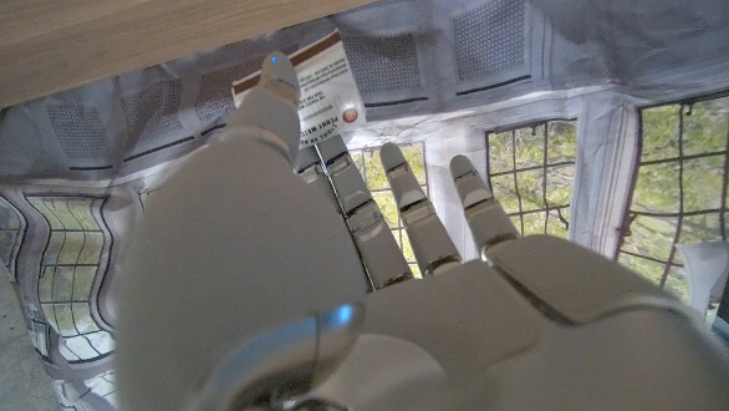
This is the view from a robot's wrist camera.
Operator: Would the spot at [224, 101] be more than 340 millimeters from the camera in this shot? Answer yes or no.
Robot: Yes
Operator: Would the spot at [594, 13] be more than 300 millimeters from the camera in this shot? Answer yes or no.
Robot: Yes
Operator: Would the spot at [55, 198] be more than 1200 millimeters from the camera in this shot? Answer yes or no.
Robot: No
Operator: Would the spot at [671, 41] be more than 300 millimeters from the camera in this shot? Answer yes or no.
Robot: Yes
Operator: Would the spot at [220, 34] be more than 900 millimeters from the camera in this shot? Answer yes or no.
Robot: No
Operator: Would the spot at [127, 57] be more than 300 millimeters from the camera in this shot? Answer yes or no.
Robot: Yes
